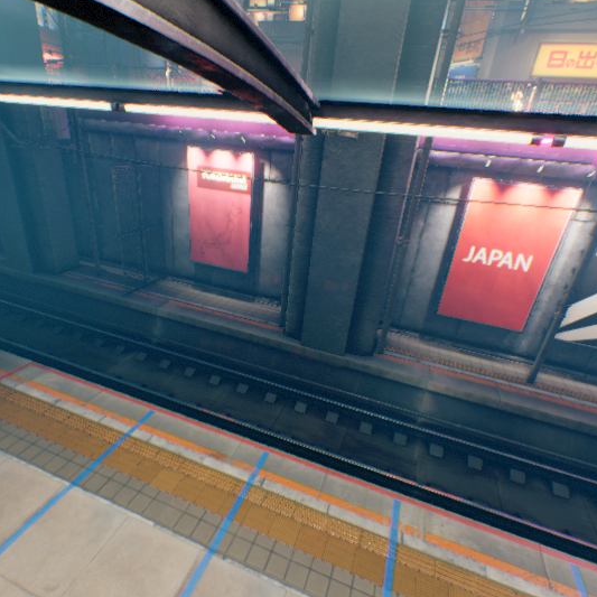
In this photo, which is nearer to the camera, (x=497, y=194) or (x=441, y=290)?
(x=497, y=194)

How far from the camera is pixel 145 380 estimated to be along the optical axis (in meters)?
11.5

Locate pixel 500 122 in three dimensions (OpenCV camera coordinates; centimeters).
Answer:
(186, -162, 345)

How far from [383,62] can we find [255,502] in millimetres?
10028

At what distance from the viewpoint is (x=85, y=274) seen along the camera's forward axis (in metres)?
15.9

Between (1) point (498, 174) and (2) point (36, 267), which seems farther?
(2) point (36, 267)

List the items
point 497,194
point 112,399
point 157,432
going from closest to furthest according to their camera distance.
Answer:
point 157,432, point 112,399, point 497,194

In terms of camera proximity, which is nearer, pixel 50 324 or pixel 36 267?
pixel 50 324

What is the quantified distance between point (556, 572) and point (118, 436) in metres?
8.73

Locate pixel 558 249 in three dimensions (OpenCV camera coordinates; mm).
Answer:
(7847, -1462, 11215)

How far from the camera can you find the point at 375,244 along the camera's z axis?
1059 cm

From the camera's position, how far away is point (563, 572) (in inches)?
242

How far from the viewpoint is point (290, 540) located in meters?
6.09

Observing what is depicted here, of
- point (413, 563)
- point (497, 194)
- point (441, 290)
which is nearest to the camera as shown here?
point (413, 563)

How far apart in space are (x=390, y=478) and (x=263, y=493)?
3539mm

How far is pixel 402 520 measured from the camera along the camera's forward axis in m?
6.70

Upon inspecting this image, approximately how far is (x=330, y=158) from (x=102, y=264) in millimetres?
12992

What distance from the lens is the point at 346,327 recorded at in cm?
1140

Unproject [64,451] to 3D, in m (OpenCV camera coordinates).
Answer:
(-4.91, 3.23, 7.22)

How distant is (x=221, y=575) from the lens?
5.44 meters

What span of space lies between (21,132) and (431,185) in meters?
15.0

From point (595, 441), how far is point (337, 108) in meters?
11.7

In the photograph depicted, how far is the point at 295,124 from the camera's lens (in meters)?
3.55
